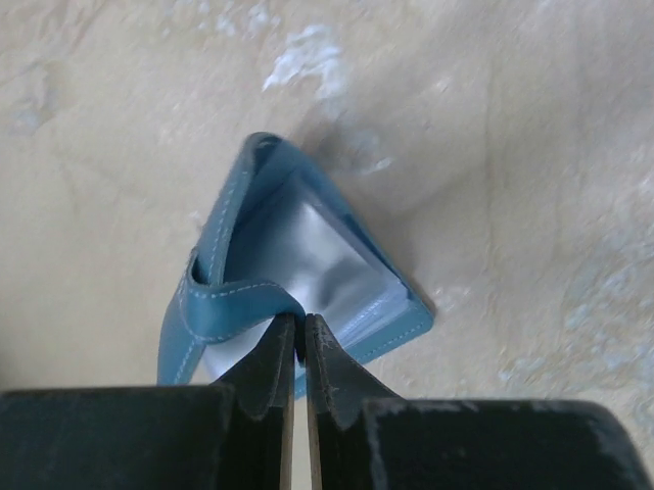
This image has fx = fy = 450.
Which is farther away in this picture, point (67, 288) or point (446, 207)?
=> point (67, 288)
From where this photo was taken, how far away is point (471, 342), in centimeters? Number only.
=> 18.4
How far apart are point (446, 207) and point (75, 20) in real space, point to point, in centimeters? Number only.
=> 18.0
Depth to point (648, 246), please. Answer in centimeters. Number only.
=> 15.1
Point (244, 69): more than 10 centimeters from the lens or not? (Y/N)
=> Y
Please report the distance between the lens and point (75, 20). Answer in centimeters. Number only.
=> 19.2
